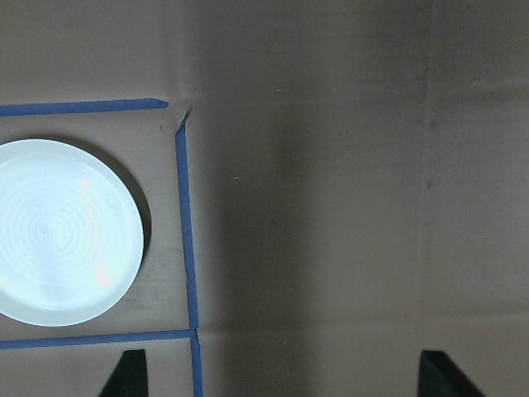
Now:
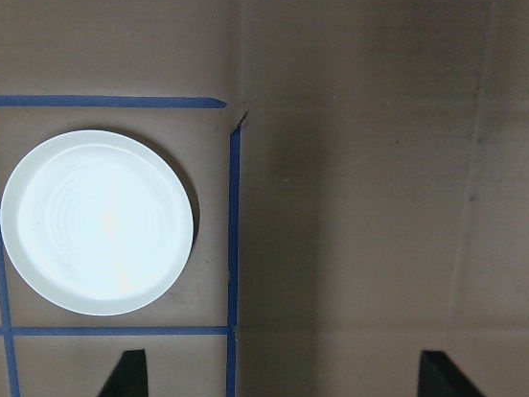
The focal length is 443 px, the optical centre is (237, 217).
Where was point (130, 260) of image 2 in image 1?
[84, 268]
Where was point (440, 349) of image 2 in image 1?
[409, 340]
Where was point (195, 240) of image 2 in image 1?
[147, 243]
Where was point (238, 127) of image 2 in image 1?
[182, 125]
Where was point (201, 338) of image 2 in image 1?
[164, 343]
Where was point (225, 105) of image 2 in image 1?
[167, 104]
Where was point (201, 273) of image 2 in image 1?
[158, 277]
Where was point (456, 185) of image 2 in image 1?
[411, 172]
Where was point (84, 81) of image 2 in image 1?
[21, 89]
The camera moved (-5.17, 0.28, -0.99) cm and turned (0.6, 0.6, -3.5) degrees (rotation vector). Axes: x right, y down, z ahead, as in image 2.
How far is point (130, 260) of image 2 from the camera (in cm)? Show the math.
Same point in image 1: (84, 268)
Lens distortion: small
Without the rotation = (84, 268) rotated by (-0.6, -0.6, 3.5) degrees = (76, 263)
Shift in x = 76 - 130 = -54 px
Pixels from centre = 76 - 237 = -161 px
Depth = (focal length * move right - pixels from centre * move ahead) / shift = (443 * (-5.17) - (-161) * (-0.99)) / (-54) = (-2290.31 - 159.39) / (-54) = -2449.7 / (-54) = 45.4 cm
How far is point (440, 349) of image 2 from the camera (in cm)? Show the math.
Same point in image 1: (409, 340)
Lens distortion: small
Without the rotation = (409, 340) rotated by (-0.6, -0.6, 3.5) degrees = (396, 355)
Shift in x = 396 - 440 = -44 px
Pixels from centre = 396 - 237 = 159 px
Depth = (focal length * move right - pixels from centre * move ahead) / shift = (443 * (-5.17) - 159 * (-0.99)) / (-44) = (-2290.31 - (-157.41)) / (-44) = -2132.9 / (-44) = 48.5 cm
